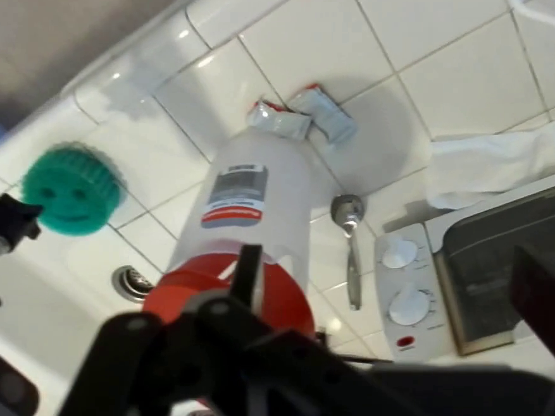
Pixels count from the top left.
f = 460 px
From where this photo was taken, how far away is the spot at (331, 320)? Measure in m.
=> 0.670
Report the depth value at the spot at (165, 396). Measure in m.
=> 0.114
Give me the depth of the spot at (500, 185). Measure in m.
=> 0.487
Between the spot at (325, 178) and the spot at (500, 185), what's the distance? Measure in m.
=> 0.190
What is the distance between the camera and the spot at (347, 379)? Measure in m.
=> 0.083
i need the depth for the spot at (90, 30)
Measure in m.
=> 1.471
